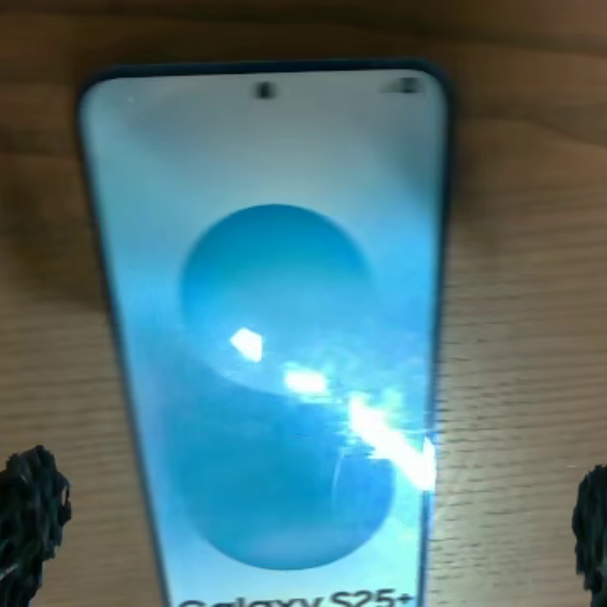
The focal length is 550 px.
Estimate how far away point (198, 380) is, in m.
0.129
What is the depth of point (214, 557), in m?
0.149
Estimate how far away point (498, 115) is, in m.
0.120
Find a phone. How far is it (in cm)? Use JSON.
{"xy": [265, 166], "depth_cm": 11.2}
